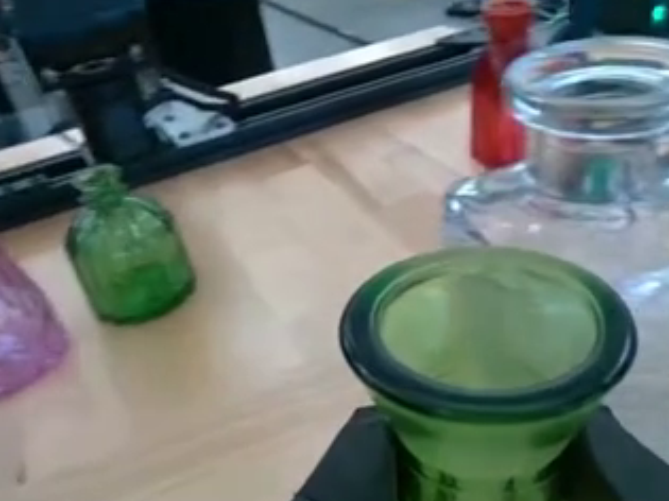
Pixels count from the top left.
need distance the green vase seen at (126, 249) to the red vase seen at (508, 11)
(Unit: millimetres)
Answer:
286 mm
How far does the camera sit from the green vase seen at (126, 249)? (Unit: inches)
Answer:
15.2 in
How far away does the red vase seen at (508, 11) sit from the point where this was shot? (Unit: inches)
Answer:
17.8 in
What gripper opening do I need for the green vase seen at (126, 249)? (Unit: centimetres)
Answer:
6.0 cm
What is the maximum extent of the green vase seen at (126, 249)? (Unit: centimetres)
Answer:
8.9 cm
